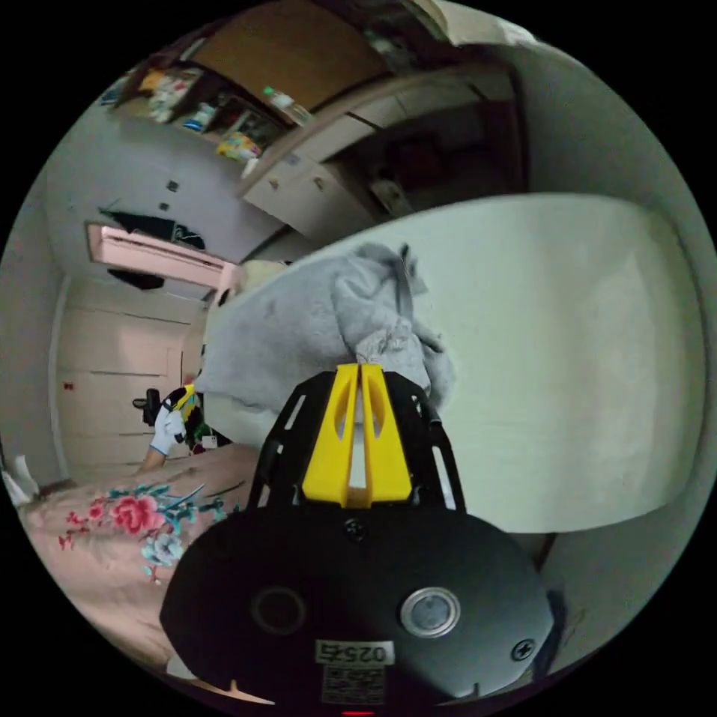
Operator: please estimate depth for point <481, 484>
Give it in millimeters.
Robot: 183 millimeters.
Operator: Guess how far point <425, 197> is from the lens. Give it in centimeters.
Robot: 91.6 centimeters.
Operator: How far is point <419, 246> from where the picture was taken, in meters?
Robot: 0.240 meters.
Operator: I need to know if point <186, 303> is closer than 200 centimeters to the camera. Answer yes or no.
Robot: No.
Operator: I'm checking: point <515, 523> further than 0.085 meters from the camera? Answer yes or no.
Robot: Yes.
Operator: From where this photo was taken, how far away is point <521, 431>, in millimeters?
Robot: 169 millimeters.
